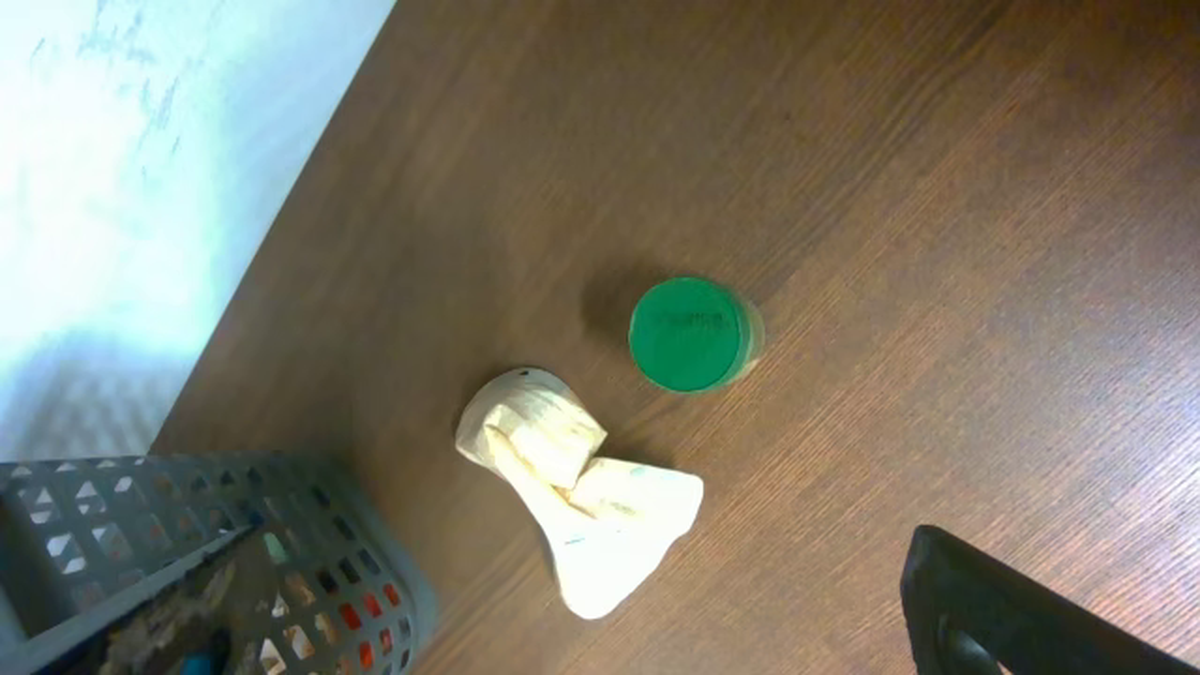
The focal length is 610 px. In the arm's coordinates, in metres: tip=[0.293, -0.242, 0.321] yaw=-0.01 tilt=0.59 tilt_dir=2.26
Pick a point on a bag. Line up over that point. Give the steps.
Bag: pixel (585, 505)
Where the gripper would land: (799, 396)
Error right in the image ~ -0.127 m
Error up in the image ~ -0.071 m
Image right, in the arm's axes = (cos(yaw), sin(yaw)) = (cos(-0.01), sin(-0.01)) = (1.000, -0.010)
Image up, in the arm's axes = (-sin(yaw), cos(yaw)) = (0.010, 1.000)
Move = error right * image right + error up * image up = -0.127 * (1.000, -0.010) + (-0.071) * (0.010, 1.000) = (-0.128, -0.070) m
New position = tip + move = (0.293, -0.242) + (-0.128, -0.070) = (0.165, -0.312) m
Length of the move = sqrt((-0.128)**2 + (-0.070)**2) = 0.146 m
Lined up before moving (within 0.02 m)? 0.146 >= 0.02, so no
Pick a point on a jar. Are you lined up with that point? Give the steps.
Jar: pixel (692, 336)
Where the gripper would land: (799, 396)
Error right in the image ~ -0.049 m
Error up in the image ~ 0.039 m
Image right, in the arm's axes = (cos(yaw), sin(yaw)) = (cos(-0.01), sin(-0.01)) = (1.000, -0.010)
Image up, in the arm's axes = (-sin(yaw), cos(yaw)) = (0.010, 1.000)
Move = error right * image right + error up * image up = -0.049 * (1.000, -0.010) + 0.039 * (0.010, 1.000) = (-0.049, 0.039) m
New position = tip + move = (0.293, -0.242) + (-0.049, 0.039) = (0.244, -0.203) m
Length of the move = sqrt((-0.049)**2 + 0.039**2) = 0.063 m
Lined up (within 0.02 m)? 0.063 >= 0.02, so no
